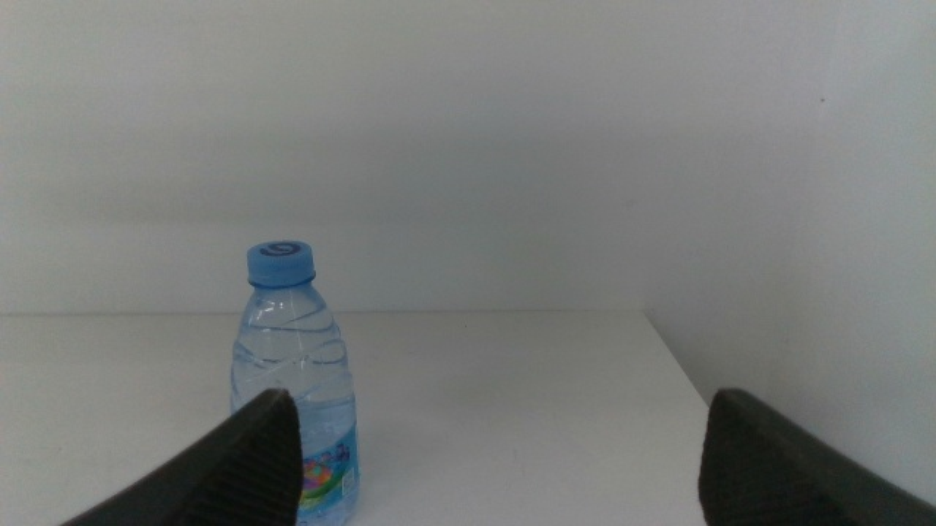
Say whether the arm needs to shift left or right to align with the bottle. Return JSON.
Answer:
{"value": "left"}
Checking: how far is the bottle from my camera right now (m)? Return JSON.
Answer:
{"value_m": 0.323}
